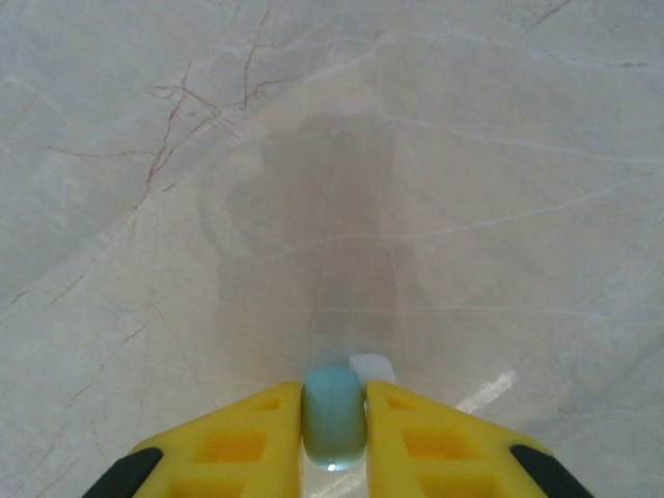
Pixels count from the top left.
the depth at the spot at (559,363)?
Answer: About 100 mm from the camera.
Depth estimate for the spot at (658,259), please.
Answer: Estimated at 95 mm.
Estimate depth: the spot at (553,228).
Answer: I'd say 93 mm.
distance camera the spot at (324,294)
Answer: Its depth is about 96 mm.
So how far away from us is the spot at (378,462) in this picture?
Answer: The camera is 64 mm from the spot at (378,462).
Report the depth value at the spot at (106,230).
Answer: 92 mm.
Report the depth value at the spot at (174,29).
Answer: That's 83 mm.
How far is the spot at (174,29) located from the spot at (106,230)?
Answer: It's about 46 mm.
